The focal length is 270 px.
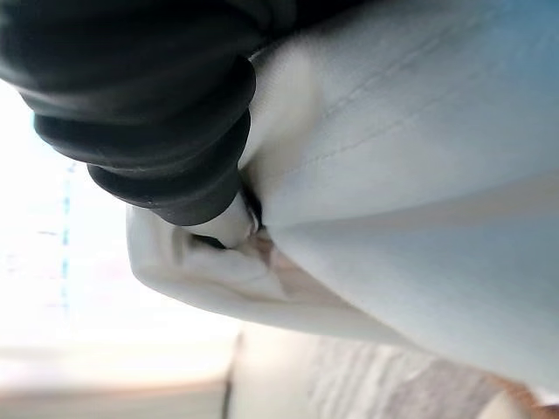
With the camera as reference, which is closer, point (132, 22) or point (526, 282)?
point (132, 22)

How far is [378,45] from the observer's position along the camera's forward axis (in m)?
0.068

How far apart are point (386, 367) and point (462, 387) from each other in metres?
0.220

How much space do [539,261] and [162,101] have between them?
100 mm

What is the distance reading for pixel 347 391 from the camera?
926 mm

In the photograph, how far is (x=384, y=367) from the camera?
2.620ft

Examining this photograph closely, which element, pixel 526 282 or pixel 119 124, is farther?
pixel 526 282

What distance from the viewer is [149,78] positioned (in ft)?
0.146

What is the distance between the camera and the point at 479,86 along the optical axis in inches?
2.69

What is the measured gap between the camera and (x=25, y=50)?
0.128 ft

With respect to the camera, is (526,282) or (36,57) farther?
(526,282)

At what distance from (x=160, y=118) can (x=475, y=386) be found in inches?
30.99

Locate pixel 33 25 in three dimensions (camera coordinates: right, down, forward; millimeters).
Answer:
(-36, -30, 41)

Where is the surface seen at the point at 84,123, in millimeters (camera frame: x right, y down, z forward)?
(-36, -19, 53)

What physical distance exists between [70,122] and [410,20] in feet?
0.259

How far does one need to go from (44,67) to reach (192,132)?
2.5 centimetres

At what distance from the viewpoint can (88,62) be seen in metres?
0.040

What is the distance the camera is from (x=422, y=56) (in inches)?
2.67

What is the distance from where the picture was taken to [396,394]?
2.468 feet

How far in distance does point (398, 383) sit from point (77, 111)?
92.6 centimetres

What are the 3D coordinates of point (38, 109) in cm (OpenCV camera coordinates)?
(-4.2, -2.1, 5.0)
